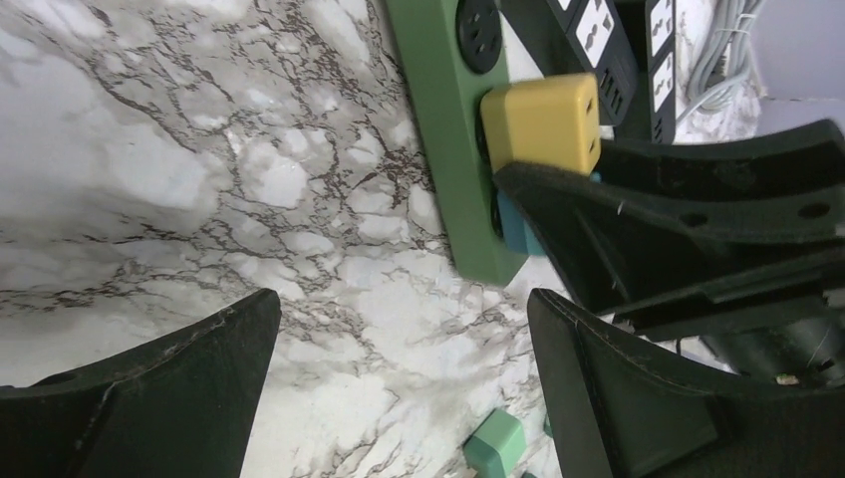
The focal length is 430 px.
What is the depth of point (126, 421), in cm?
7.0
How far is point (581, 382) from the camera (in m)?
0.103
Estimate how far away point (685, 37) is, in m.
0.433
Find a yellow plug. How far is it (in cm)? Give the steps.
Position in the image: (541, 112)
Opposite edges: (484, 128), (598, 123)
Apparent size = sqrt((598 - 484)**2 + (128 - 123)**2) = 114 px
Actual size ~ 4.8 cm
Depth = focal length * actual size / apparent size = 430 * 4.8 / 114 = 18.1 cm
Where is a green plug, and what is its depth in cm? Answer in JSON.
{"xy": [494, 448], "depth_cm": 32.1}
